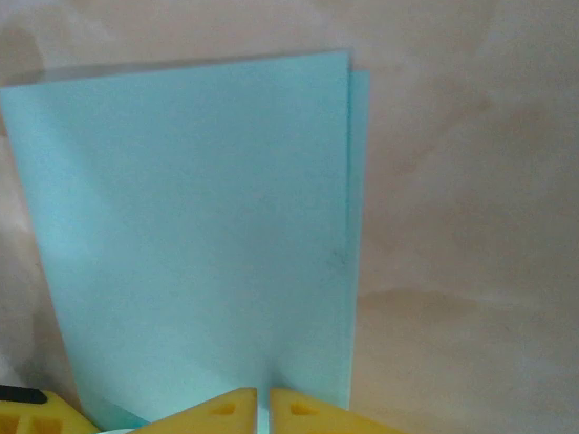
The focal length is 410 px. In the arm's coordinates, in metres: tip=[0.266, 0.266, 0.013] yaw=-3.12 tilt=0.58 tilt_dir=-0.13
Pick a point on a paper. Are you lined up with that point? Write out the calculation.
Paper: pixel (192, 205)
Where the gripper would land: (271, 400)
Gap right in the picture ≈ -0.020 m
Gap up in the picture ≈ 0.044 m
Picture right, in the arm's axes = (cos(yaw), sin(yaw)) = (cos(-3.12), sin(-3.12)) = (-1.000, -0.022)
Picture up, in the arm's axes = (-sin(yaw), cos(yaw)) = (0.022, -1.000)
Move = gap right * picture right + gap up * picture up = -0.020 * (-1.000, -0.022) + 0.044 * (0.022, -1.000) = (0.021, -0.044) m
New position = tip + move = (0.266, 0.266) + (0.021, -0.044) = (0.287, 0.222) m
Distance to move = sqrt(0.021^2 + (-0.044)^2) = 0.049 m
Lined up (within 0.02 m)? 0.049 >= 0.02, so no
